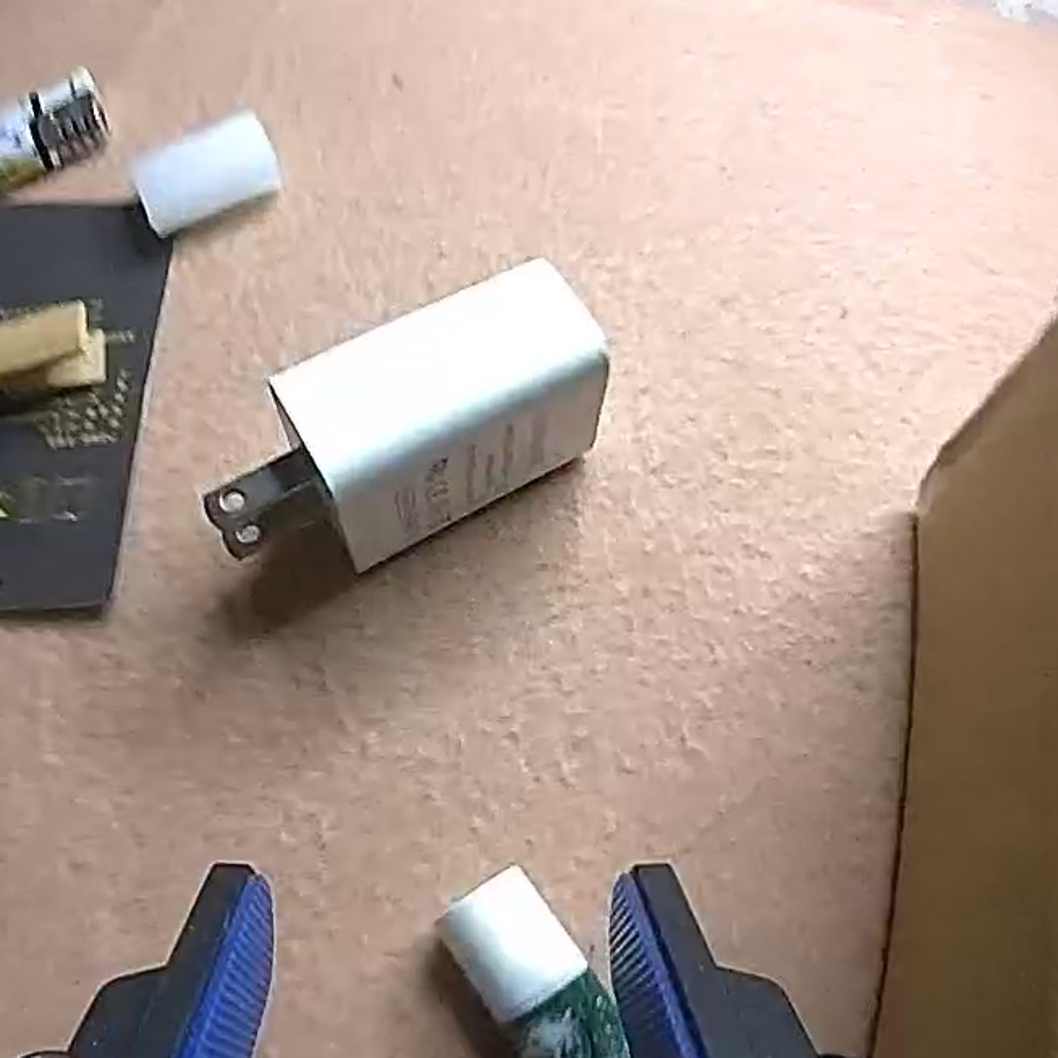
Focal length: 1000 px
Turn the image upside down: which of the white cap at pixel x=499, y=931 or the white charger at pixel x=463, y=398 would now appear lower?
the white charger
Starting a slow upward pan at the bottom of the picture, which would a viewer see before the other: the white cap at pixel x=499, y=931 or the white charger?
the white cap
